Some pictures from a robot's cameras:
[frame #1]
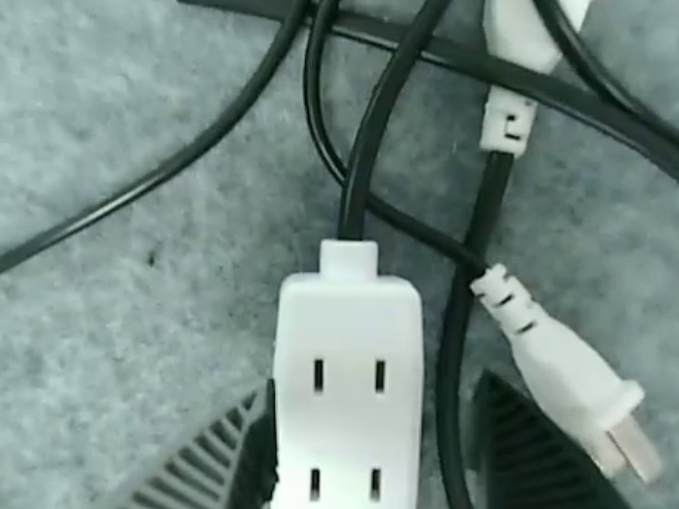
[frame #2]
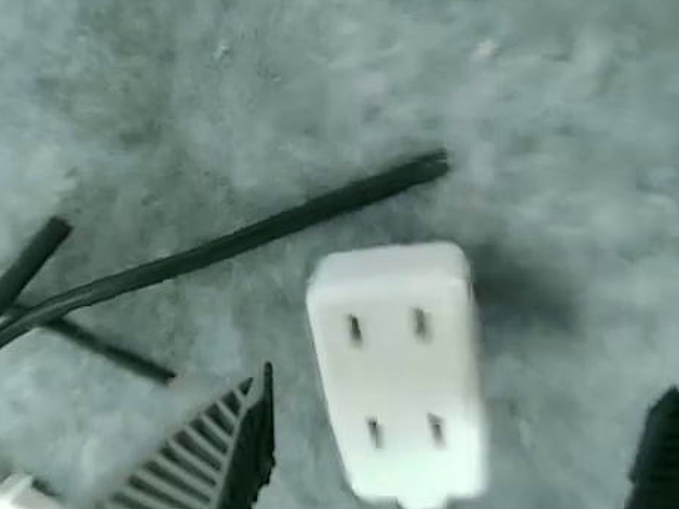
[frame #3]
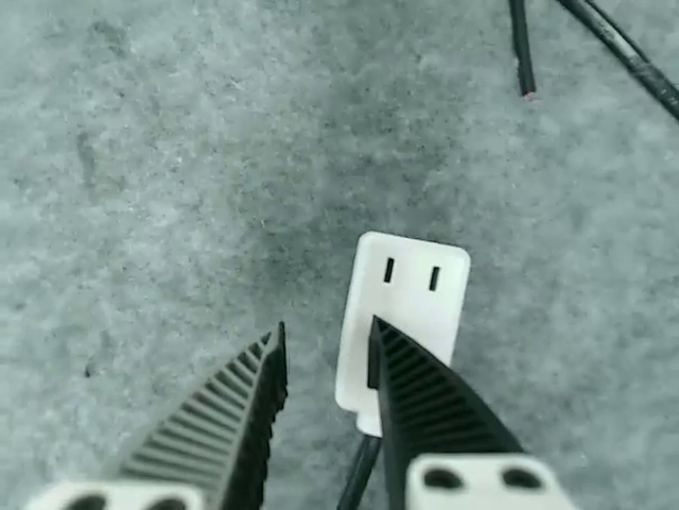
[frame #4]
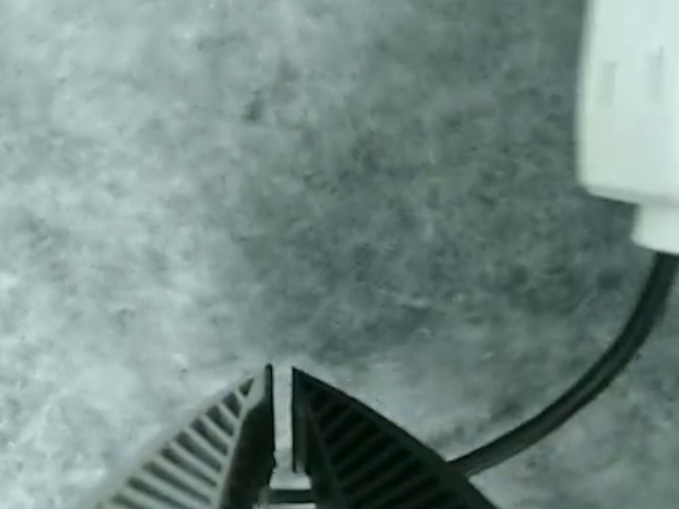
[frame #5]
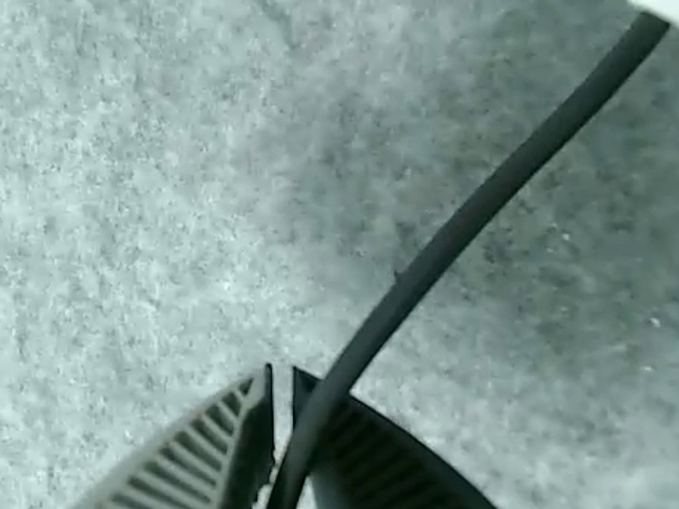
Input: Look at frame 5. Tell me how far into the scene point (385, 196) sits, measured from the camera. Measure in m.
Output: 0.136 meters
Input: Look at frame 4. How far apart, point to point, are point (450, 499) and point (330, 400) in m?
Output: 0.028 meters
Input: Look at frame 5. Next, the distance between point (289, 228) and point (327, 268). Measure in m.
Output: 0.012 meters
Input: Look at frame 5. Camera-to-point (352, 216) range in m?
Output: 0.140 meters
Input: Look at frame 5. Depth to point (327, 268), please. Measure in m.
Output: 0.144 meters
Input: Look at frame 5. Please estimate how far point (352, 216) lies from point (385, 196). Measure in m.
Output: 0.008 meters
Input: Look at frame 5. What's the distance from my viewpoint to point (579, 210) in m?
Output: 0.123 meters
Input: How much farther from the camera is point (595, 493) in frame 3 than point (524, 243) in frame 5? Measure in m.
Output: 0.040 meters
